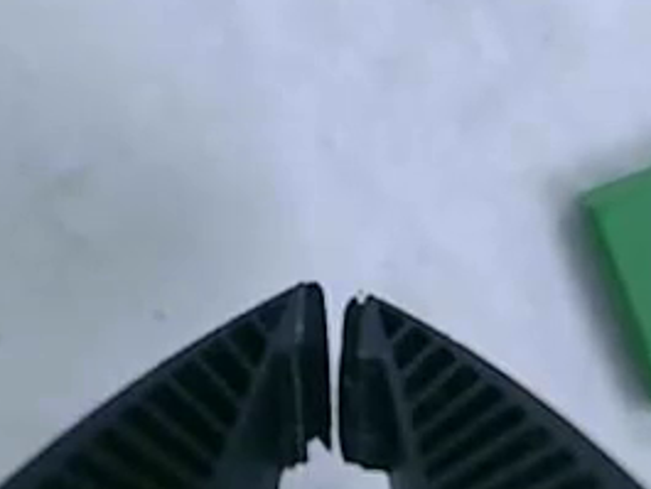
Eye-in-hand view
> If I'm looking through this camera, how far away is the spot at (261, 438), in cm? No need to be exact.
12 cm
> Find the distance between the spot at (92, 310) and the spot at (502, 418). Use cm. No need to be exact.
8 cm
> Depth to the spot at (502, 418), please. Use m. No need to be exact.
0.11 m
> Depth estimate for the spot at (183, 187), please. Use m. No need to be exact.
0.17 m
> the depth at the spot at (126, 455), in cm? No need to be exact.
10 cm
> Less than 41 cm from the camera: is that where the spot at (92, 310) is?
Yes
